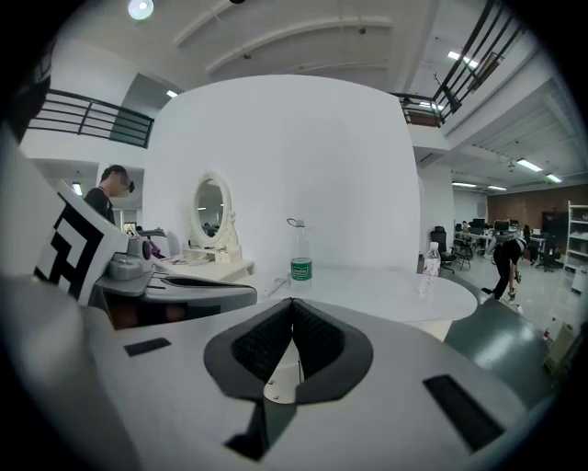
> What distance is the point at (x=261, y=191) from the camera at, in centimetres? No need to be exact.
104 centimetres
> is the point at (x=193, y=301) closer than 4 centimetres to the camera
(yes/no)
no
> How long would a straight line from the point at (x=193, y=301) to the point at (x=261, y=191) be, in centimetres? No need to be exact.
104 centimetres
